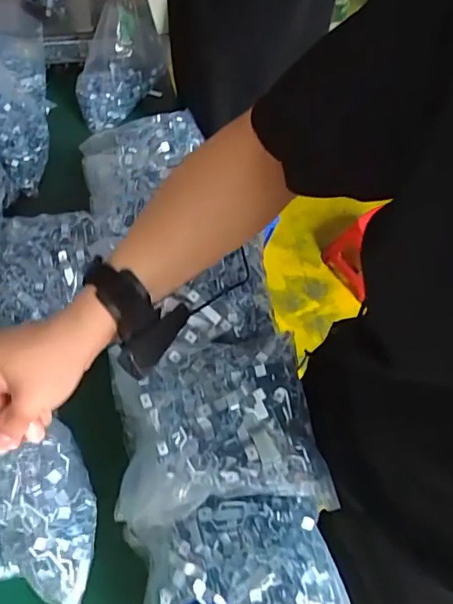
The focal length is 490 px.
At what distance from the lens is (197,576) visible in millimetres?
512

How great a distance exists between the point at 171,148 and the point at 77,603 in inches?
23.63

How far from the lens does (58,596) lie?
1.525ft

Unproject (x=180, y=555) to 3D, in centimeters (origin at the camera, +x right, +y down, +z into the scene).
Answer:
(-5.2, 25.6, 52.1)

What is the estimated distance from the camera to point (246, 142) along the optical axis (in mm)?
402

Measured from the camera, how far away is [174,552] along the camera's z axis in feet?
1.722

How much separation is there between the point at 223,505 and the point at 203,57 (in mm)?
693

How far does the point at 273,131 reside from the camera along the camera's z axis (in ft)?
1.294

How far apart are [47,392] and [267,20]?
2.151 feet

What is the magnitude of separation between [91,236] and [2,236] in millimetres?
128

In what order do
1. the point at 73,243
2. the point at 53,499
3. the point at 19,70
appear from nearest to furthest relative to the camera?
the point at 53,499
the point at 73,243
the point at 19,70

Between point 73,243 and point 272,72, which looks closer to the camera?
point 73,243

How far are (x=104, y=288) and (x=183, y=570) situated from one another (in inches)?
12.47

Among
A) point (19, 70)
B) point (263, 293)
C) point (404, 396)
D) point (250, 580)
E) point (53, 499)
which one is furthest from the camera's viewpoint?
point (19, 70)

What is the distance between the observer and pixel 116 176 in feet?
2.203

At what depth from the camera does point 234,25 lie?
73.8cm

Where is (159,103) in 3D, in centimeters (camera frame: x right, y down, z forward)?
(-15.6, -45.4, 106.9)

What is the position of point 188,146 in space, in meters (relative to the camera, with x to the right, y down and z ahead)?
(-0.064, -0.253, 0.767)

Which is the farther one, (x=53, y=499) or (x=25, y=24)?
(x=25, y=24)

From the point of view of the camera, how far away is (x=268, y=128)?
39.3 centimetres

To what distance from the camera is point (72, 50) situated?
959mm

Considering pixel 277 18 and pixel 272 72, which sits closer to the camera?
pixel 277 18

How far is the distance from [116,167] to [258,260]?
25.4cm
